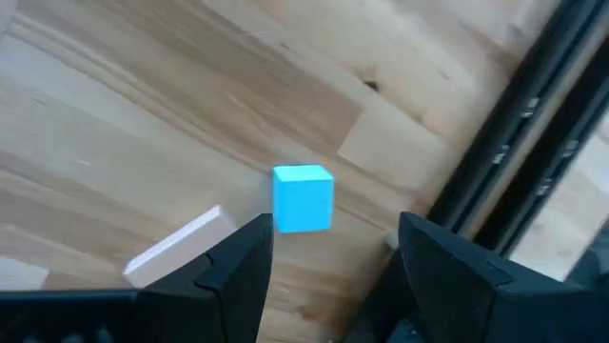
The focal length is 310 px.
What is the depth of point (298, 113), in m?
0.19
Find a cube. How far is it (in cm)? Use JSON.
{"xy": [303, 182], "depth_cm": 16.1}
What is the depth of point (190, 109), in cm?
16.9
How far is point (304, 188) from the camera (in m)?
0.16
